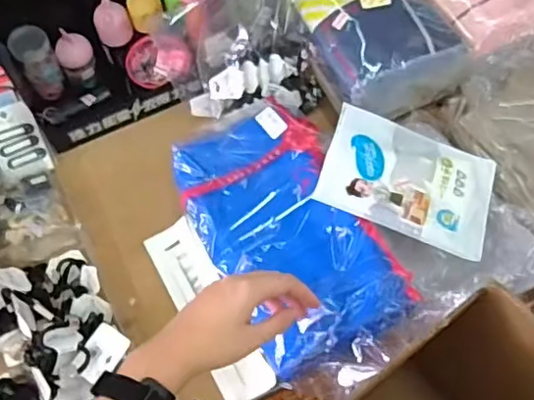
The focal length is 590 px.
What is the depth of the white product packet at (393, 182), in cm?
78.1
